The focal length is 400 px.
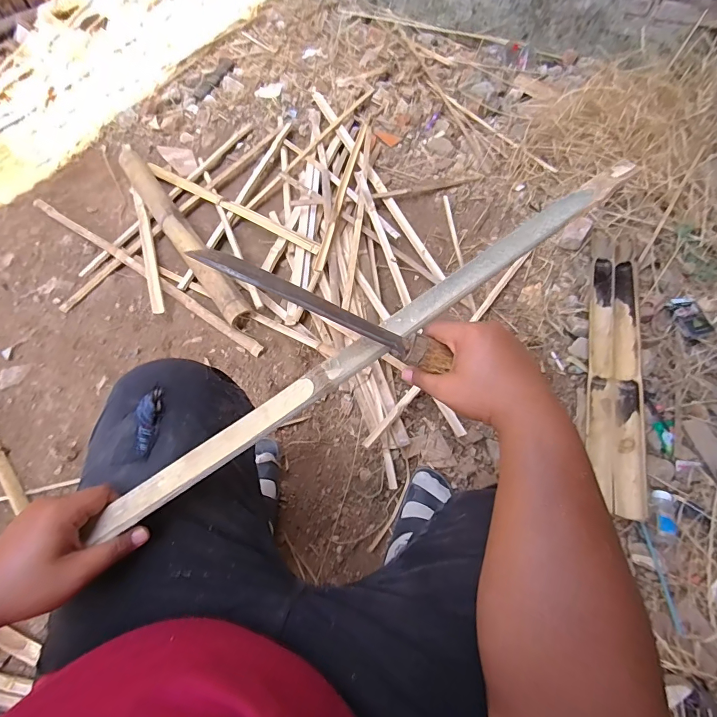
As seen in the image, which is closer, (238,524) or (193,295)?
(238,524)

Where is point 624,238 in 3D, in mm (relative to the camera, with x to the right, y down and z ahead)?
(727, -327, 1100)

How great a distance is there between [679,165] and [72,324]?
5.692 feet

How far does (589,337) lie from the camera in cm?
95.4

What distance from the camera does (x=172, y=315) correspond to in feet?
3.32

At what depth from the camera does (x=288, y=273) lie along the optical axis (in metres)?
1.08

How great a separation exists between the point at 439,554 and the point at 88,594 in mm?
351

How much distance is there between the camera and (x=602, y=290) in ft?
3.37

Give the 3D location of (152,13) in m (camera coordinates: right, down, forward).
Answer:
(-0.938, -1.568, 1.805)

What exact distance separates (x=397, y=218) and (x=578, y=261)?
1.706 feet

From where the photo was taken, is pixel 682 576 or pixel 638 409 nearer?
pixel 682 576

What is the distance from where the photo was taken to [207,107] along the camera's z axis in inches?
56.43

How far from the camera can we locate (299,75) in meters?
1.51

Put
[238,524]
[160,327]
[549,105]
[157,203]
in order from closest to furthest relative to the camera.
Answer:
[238,524], [160,327], [157,203], [549,105]

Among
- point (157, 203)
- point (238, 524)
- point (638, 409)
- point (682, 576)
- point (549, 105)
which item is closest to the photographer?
point (238, 524)

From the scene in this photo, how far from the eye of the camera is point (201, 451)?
0.39 metres

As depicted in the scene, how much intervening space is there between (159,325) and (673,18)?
2.00 m

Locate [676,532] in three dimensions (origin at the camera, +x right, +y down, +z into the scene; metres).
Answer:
(0.580, 0.317, 0.738)

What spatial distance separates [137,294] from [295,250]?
0.43 meters

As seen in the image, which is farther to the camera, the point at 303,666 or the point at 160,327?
the point at 160,327

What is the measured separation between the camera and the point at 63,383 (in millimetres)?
925

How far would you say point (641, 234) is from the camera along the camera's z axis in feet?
3.62

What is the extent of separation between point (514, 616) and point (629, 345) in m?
0.85
